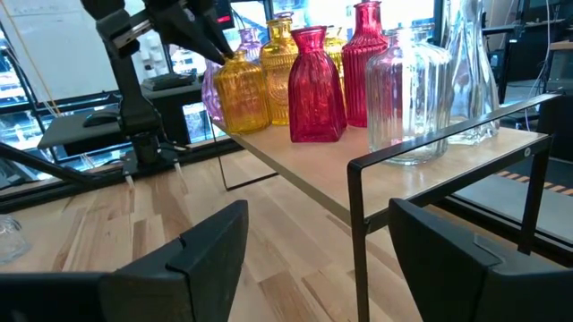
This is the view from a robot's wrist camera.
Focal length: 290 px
The estimated width of the yellow vase seen at (239, 84) is 5 cm.
The range from the camera to the red vase seen at (317, 116) is 29 cm.
In reality, the red vase seen at (317, 116) is 5 cm wide.
